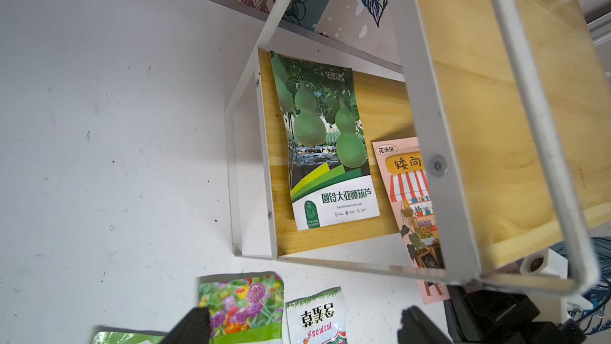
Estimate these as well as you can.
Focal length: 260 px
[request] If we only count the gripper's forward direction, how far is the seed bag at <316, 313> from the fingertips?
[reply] 20.2 cm
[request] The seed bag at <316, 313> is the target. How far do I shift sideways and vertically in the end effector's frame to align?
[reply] right by 1.7 cm, down by 28.0 cm
